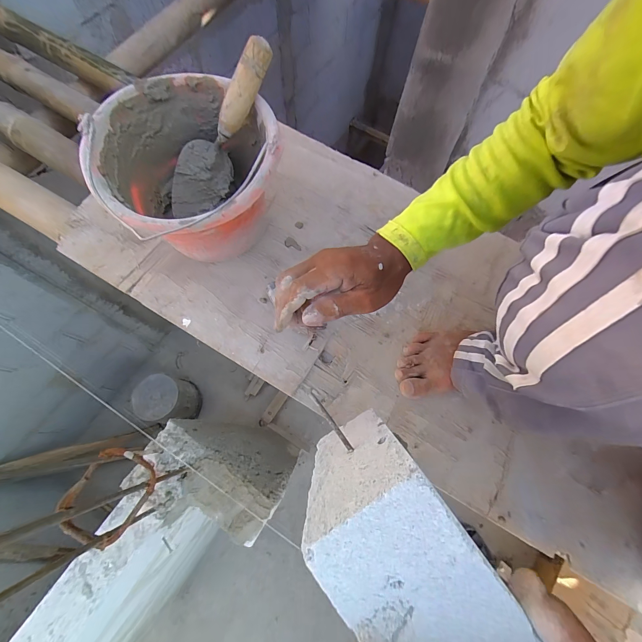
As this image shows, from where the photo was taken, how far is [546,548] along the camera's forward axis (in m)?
0.397

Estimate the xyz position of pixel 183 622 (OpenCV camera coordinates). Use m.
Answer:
(-0.778, 1.703, 1.731)

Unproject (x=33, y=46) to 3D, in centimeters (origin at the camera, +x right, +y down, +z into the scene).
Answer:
(-68.7, -65.6, 73.4)

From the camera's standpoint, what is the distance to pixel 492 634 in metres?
0.144

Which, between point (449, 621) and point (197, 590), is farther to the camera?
point (197, 590)

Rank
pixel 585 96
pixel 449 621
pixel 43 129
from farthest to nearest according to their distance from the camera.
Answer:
pixel 43 129 → pixel 585 96 → pixel 449 621

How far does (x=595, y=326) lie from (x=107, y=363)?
2399 mm

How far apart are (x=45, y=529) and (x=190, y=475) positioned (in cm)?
152.2

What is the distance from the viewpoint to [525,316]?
161 mm

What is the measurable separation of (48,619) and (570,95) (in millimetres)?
889

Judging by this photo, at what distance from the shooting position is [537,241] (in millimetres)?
162

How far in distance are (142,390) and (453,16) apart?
2055 mm

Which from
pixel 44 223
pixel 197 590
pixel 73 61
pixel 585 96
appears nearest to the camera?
pixel 585 96

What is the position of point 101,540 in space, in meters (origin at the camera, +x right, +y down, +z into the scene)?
(-0.250, 0.251, 0.350)

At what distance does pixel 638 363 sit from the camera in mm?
106

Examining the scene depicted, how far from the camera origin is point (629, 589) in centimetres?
38.6

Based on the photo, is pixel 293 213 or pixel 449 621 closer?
pixel 449 621

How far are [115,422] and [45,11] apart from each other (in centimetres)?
221.5

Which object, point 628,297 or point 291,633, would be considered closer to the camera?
point 628,297

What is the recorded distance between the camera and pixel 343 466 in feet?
0.721

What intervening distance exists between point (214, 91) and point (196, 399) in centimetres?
196.7

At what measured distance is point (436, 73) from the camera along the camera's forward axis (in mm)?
572

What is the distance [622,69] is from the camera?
0.594 feet
